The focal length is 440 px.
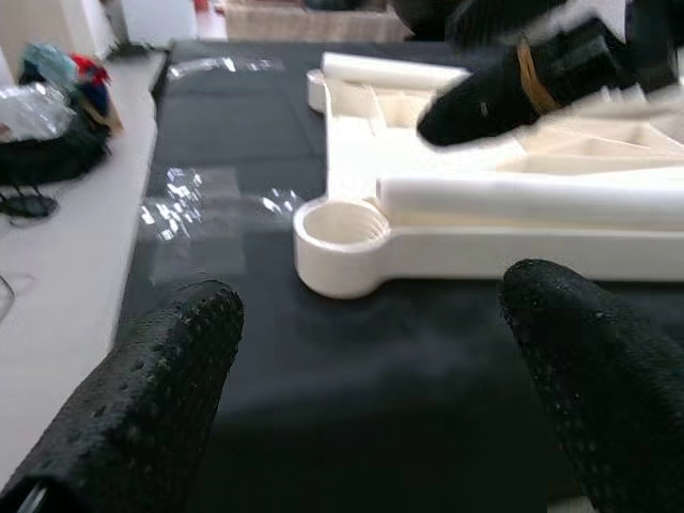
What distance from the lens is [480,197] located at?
0.235m

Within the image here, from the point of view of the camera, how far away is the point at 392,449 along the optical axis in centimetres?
18.4

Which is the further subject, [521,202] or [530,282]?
[521,202]

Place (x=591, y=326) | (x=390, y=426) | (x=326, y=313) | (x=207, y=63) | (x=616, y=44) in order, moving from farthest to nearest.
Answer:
1. (x=207, y=63)
2. (x=326, y=313)
3. (x=390, y=426)
4. (x=616, y=44)
5. (x=591, y=326)

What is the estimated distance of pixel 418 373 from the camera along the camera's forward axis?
0.672ft

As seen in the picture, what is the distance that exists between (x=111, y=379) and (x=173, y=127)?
0.432 m

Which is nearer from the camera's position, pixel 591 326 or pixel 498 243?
pixel 591 326

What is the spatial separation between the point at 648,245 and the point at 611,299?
21.3 centimetres

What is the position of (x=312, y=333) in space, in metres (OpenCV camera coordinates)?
(-0.016, 0.039, 0.221)

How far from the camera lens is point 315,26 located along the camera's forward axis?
52.00 inches

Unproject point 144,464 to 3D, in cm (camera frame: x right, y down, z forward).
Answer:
(-2.7, 2.8, 5.9)

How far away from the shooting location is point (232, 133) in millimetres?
440

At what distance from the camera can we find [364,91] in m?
0.481

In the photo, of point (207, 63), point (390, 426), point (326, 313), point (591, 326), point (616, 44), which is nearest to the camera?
point (591, 326)

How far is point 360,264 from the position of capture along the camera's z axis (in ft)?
0.757

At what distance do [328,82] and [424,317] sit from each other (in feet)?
1.108

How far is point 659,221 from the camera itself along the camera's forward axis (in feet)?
0.796

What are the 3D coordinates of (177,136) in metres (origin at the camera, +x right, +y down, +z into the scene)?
(-0.163, -0.119, 0.424)

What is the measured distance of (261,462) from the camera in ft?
0.571

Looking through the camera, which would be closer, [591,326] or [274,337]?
[591,326]

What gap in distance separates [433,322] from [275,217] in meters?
0.141

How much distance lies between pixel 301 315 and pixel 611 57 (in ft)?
0.572

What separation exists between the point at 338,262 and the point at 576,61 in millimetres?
134
